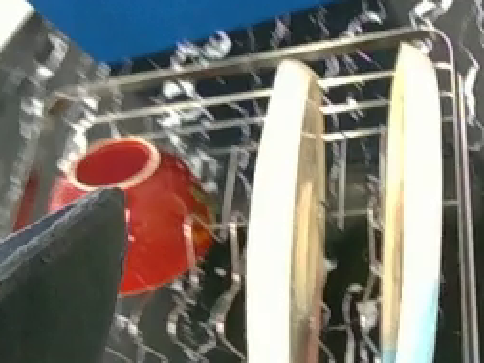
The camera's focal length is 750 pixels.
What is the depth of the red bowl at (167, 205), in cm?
50.6
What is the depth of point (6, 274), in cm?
10.0
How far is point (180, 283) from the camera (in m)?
0.56
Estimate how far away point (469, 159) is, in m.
0.53
